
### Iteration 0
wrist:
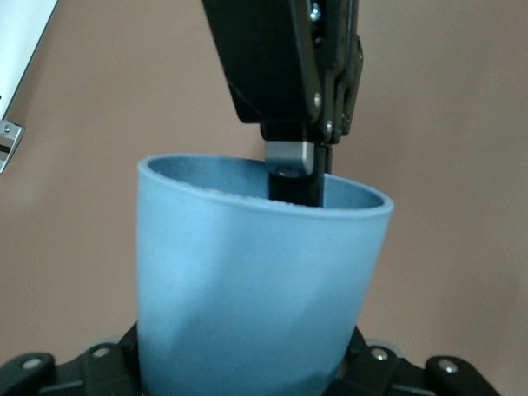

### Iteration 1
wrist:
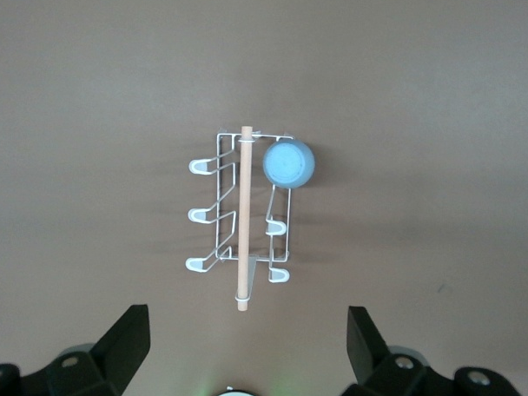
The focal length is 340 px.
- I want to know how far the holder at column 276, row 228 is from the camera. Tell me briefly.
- 17.9 in from the camera.
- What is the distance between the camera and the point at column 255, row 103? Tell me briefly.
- About 22.7 in from the camera.
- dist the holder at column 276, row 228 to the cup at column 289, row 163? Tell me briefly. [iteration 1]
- About 3.5 in apart.
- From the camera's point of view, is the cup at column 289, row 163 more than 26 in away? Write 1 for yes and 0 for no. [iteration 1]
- 0
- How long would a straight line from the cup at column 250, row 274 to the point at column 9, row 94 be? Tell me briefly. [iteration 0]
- Looks like 25.1 in.
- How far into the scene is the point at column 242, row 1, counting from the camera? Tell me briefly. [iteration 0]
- Somewhere near 4.1 in.
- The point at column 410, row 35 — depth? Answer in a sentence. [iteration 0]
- The point at column 410, row 35 sits about 20.9 in away.
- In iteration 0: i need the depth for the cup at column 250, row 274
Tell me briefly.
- Somewhere near 3.4 in.
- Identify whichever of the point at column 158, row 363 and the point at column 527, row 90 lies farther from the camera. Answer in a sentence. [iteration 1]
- That would be the point at column 158, row 363.
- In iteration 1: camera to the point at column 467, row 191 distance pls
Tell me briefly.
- Roughly 23.1 in.
